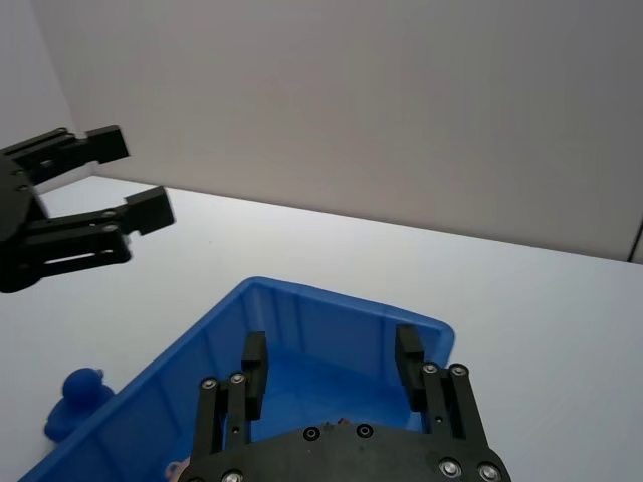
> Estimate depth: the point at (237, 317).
33 centimetres, roughly.
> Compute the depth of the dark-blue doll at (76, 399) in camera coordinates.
Close to 30 centimetres.
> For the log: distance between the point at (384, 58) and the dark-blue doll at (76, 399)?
About 46 centimetres apart.
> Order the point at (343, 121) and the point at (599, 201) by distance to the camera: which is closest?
Should be the point at (599, 201).
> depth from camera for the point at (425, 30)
The point at (425, 30) sits about 43 centimetres away.
